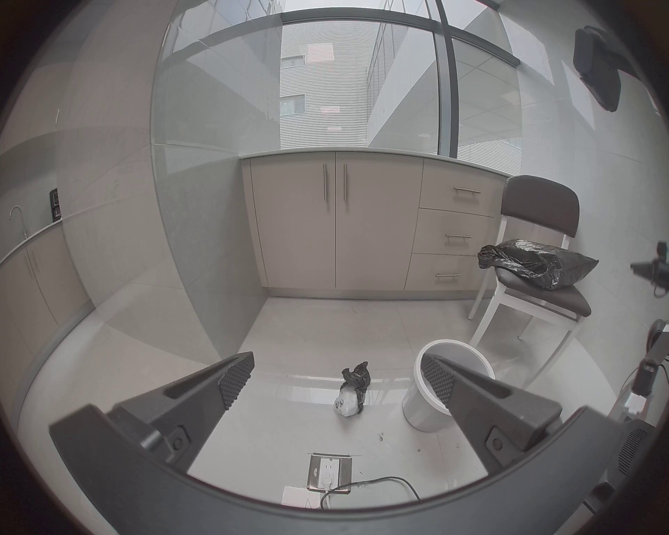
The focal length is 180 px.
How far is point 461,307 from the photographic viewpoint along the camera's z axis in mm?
965

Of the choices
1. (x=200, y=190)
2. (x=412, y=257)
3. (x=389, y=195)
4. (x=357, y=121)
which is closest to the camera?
(x=200, y=190)

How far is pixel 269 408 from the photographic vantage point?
1.644ft

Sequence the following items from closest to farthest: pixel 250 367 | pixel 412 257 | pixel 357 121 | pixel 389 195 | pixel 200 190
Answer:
pixel 250 367 < pixel 200 190 < pixel 389 195 < pixel 412 257 < pixel 357 121

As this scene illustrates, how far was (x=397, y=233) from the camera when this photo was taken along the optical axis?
31.83 inches

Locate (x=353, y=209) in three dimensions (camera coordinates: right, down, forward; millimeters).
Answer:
(85, -257, 770)

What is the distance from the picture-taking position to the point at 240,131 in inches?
24.31

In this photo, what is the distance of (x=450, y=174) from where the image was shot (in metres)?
0.662

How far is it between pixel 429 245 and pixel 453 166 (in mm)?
390

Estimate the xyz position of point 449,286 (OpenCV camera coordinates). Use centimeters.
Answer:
(66.6, 10.9, 92.9)

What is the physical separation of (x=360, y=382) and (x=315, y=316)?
47.7 centimetres

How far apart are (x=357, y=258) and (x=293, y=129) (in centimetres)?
104.2

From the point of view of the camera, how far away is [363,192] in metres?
0.734

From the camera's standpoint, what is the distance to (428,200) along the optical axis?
72.7 centimetres

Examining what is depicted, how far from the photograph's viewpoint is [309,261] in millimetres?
894

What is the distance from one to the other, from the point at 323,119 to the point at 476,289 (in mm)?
1501

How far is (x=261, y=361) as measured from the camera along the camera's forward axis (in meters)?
0.674

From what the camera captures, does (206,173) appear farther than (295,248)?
No

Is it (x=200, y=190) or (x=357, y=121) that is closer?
(x=200, y=190)

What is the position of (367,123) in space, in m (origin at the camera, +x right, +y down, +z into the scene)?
(0.230, -0.999, 1.030)

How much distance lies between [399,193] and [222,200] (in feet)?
2.360

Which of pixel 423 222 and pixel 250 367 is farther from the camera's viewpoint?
pixel 423 222

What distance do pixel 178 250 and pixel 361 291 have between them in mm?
885
